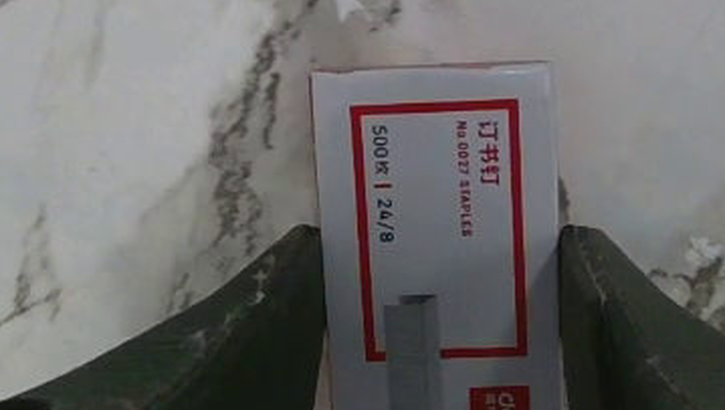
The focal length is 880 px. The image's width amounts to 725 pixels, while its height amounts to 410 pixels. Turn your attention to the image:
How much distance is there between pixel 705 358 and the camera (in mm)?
87

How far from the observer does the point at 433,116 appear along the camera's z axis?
0.457 ft

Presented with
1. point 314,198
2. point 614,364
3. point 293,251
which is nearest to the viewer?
point 614,364

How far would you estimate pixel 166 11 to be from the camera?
0.15 meters

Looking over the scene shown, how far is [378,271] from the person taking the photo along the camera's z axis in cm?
14.6

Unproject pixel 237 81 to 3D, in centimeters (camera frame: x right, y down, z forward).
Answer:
(-2.1, -2.1, 15.3)

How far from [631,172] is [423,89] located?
3.9cm

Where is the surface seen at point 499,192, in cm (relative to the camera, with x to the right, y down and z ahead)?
(2.2, -0.2, 14.0)

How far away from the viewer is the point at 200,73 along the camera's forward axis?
0.505ft

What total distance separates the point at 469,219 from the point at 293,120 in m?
0.04

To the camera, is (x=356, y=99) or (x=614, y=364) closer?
(x=614, y=364)

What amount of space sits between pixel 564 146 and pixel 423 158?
0.084ft

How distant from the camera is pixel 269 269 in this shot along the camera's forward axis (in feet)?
0.40

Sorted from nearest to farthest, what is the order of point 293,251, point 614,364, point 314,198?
point 614,364, point 293,251, point 314,198

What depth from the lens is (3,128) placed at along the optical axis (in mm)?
161

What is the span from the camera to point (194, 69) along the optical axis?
154 mm

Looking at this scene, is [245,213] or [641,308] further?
[245,213]

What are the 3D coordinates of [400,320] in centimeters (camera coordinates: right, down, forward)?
(0.7, 1.9, 14.7)

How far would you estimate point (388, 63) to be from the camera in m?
0.15

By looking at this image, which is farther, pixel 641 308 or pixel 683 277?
pixel 683 277

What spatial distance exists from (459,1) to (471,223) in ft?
0.12

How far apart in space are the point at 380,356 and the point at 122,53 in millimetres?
68

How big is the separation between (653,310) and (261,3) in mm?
85
